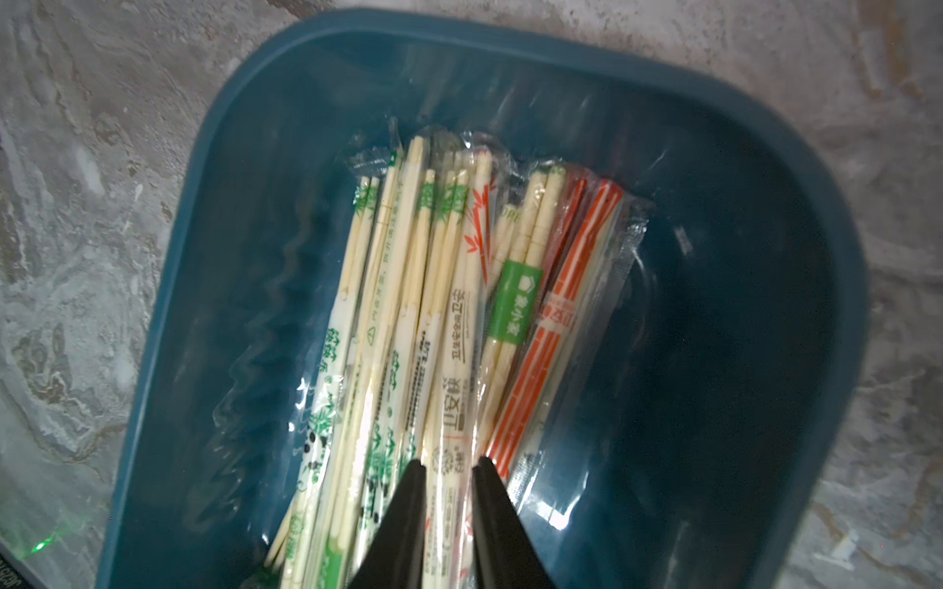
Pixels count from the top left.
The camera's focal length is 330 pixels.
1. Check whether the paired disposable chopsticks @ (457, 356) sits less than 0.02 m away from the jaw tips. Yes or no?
no
